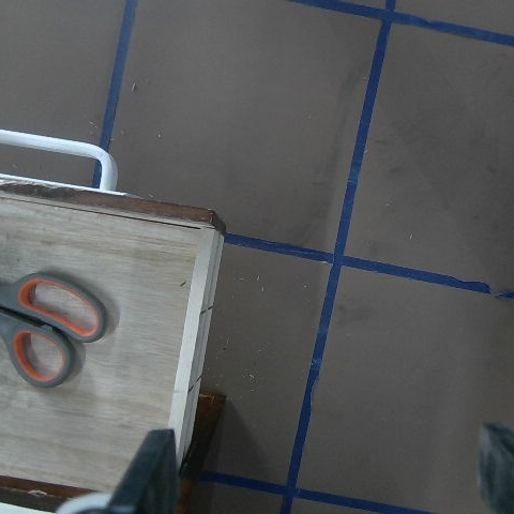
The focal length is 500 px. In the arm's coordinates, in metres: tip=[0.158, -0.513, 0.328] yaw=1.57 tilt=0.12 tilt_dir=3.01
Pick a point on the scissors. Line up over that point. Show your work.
Scissors: at (8, 307)
Spot straight below the gripper: (297, 321)
Offset right in the image ≈ -0.212 m
Offset up in the image ≈ 0.030 m
Image right, in the arm's axes = (cos(yaw), sin(yaw)) = (cos(1.57), sin(1.57)) = (0.001, 1.000)
Image up, in the arm's axes = (-sin(yaw), cos(yaw)) = (-1.000, 0.001)
Move = offset right × image right + offset up × image up = -0.212 × (0.001, 1.000) + 0.030 × (-1.000, 0.001) = (-0.030, -0.212) m
Goal = tip + move = (0.158, -0.513) + (-0.030, -0.212) = (0.128, -0.725) m
Distance to move = √((-0.030)² + (-0.212)²) = 0.214 m
Already lined up (within 0.02 m)? 0.214 ≥ 0.02, so no
